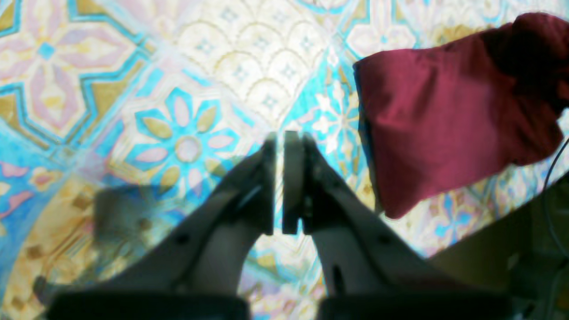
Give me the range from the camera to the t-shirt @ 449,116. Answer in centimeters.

The depth is 24.5 centimeters.

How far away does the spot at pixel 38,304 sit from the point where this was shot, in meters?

The depth is 0.126 meters.

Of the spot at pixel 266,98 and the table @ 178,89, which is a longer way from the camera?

The spot at pixel 266,98, I'd say.

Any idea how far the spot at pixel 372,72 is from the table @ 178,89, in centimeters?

It comes to 15.4 centimeters.

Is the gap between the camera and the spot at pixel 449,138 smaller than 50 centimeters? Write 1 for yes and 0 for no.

1

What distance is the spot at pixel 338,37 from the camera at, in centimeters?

About 20.0 centimeters from the camera.

